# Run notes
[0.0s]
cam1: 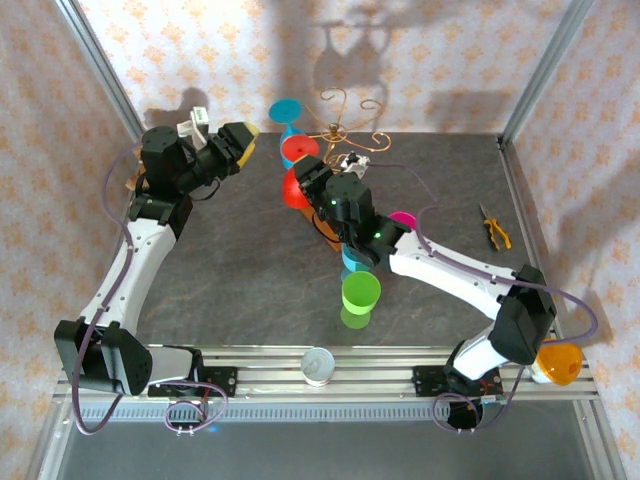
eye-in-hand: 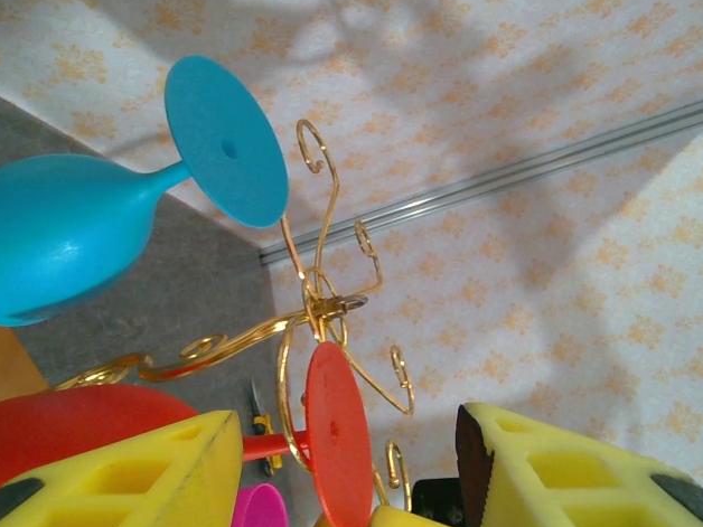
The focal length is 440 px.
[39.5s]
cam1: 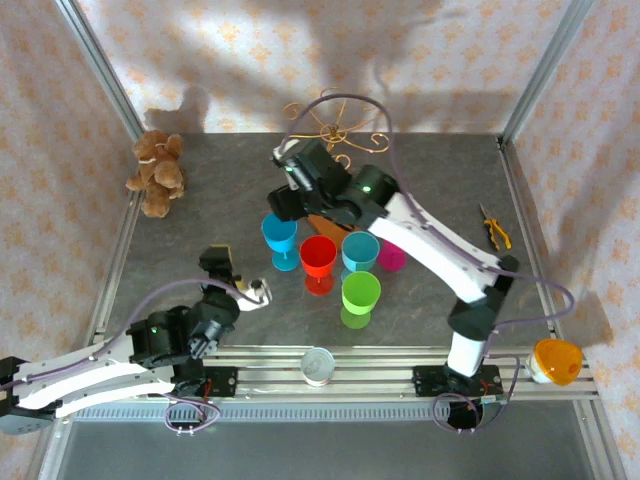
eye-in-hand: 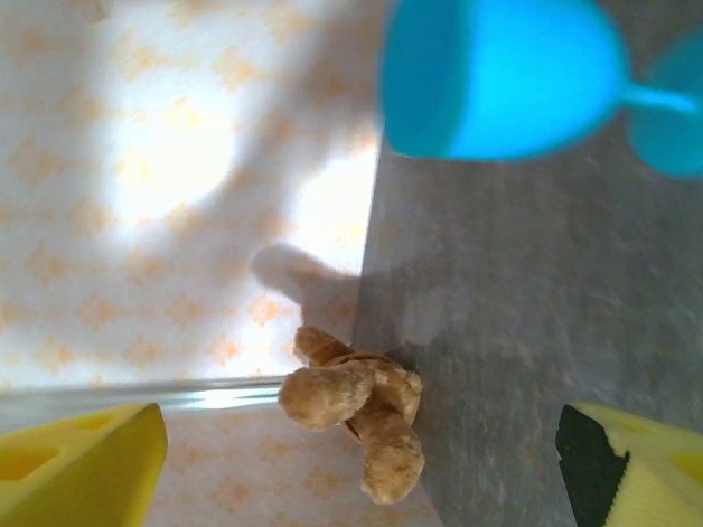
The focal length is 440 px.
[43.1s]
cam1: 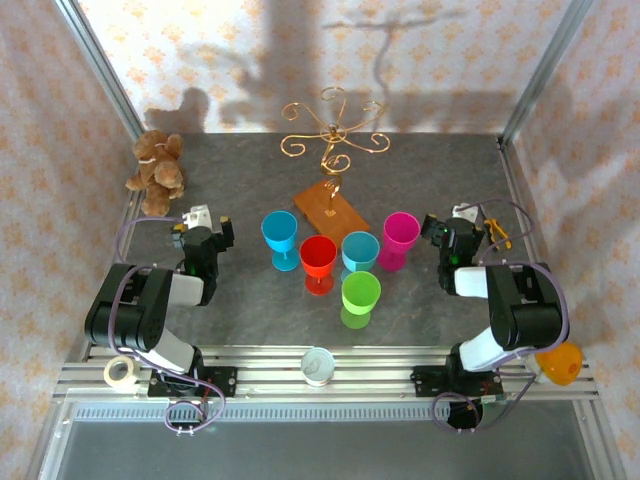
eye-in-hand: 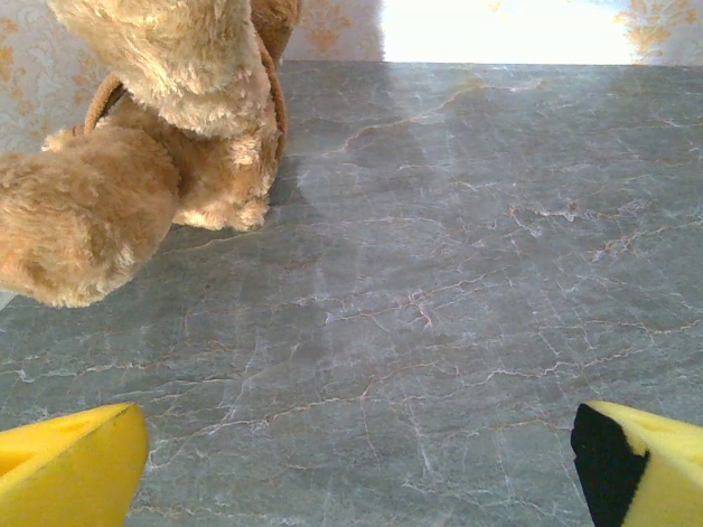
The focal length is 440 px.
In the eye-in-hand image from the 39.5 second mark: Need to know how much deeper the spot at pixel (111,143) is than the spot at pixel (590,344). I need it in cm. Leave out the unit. 28.0
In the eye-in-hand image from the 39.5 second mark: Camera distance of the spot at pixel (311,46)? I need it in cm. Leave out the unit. 60.3
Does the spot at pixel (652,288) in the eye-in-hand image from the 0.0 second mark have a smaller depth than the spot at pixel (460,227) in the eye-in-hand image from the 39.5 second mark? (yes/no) No.
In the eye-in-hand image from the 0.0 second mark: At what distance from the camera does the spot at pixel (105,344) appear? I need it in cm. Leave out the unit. 49.8
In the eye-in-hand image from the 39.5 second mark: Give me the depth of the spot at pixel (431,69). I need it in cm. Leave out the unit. 17.9
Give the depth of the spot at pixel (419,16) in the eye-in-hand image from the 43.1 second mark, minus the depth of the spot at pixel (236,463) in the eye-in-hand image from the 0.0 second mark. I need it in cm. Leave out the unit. 31.2
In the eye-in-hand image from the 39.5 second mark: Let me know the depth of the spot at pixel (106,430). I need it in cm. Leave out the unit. 8.0
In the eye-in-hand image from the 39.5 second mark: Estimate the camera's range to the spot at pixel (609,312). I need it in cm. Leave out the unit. 28.4
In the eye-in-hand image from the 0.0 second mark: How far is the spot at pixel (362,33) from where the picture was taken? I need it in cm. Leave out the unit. 49.1
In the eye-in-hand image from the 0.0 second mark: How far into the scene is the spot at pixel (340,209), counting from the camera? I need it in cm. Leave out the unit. 88.4
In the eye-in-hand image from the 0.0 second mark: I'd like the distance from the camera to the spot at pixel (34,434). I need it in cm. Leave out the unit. 17.9
